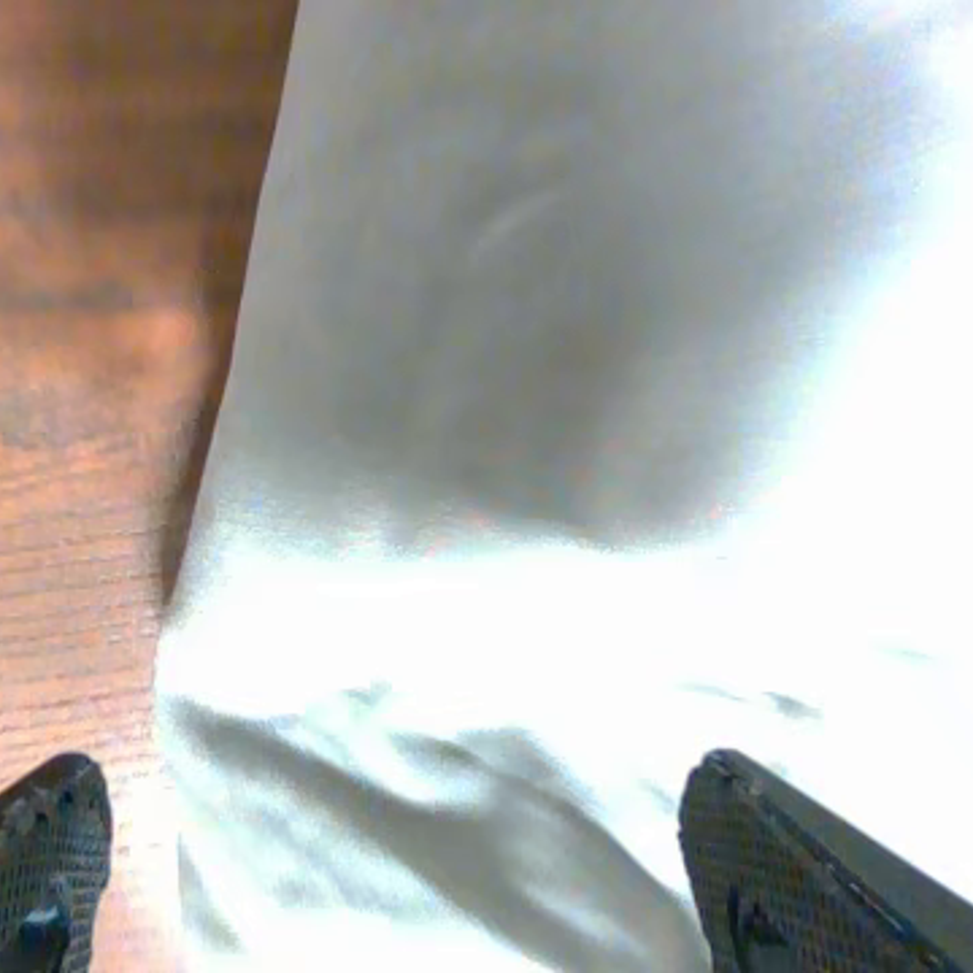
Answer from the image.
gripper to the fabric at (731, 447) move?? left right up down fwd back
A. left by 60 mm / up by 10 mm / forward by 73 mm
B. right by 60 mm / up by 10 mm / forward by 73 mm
B. right by 60 mm / up by 10 mm / forward by 73 mm
